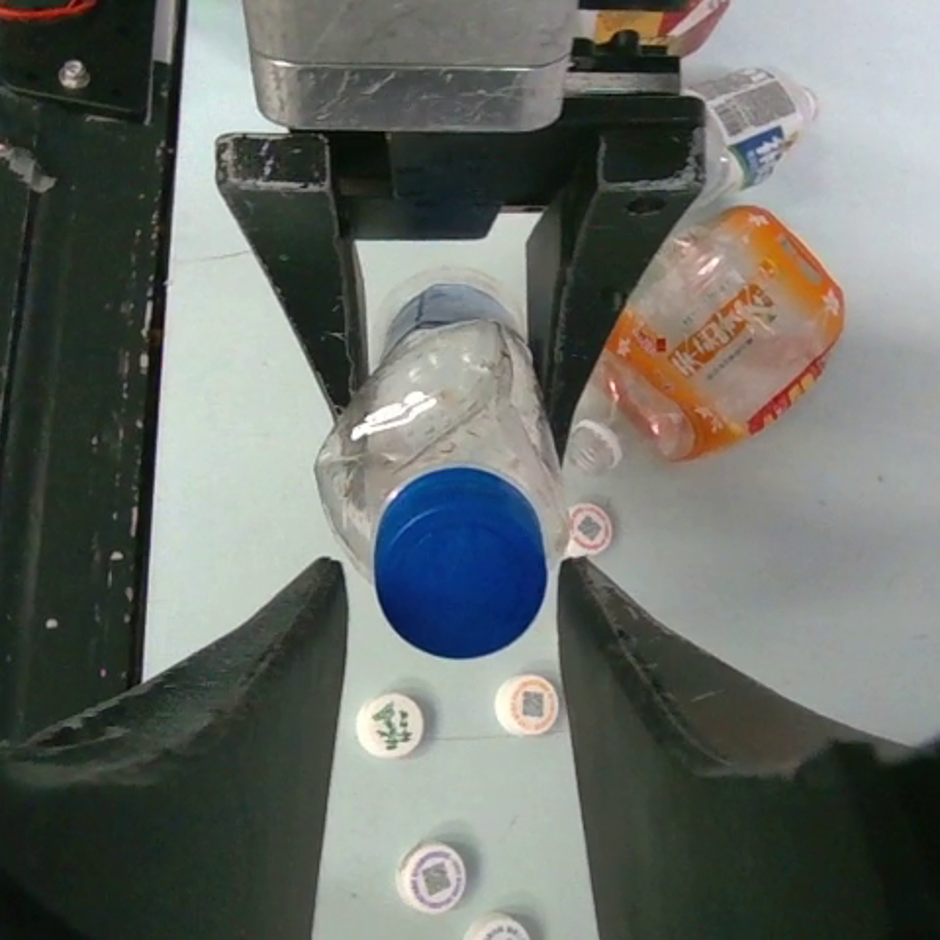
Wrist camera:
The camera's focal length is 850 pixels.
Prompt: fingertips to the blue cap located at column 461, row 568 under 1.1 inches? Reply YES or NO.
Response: YES

